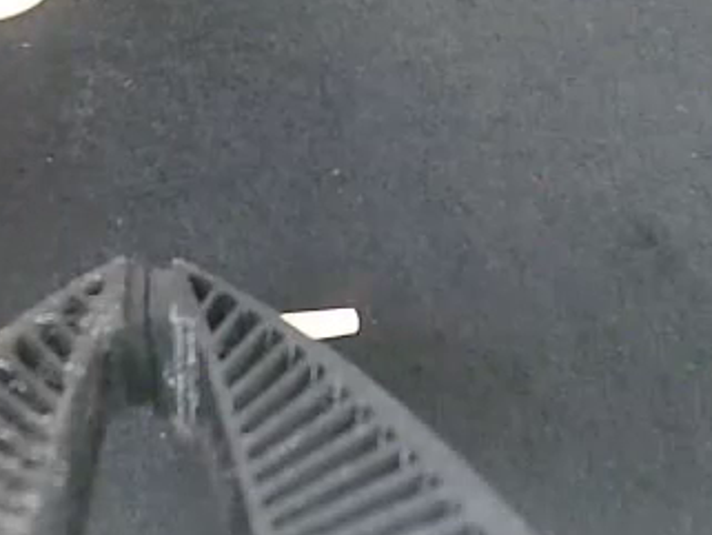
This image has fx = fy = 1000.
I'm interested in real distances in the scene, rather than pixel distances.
The spot at pixel column 655, row 41 and the spot at pixel column 258, row 374 sit about 14.7 cm from each other.
Looking through the camera, the spot at pixel column 524, row 389 is about 18.7 cm away.
The distance from the camera to the spot at pixel column 358, row 447 is 10.2 cm.
The spot at pixel column 524, row 389 lies at a distance from the spot at pixel column 80, row 258 of about 8.2 cm.
Behind the spot at pixel column 258, row 374, at a greater camera distance, sits the spot at pixel column 80, row 258, by 6.0 cm.
The scene depth at the spot at pixel column 21, row 465 is 9.6 cm.
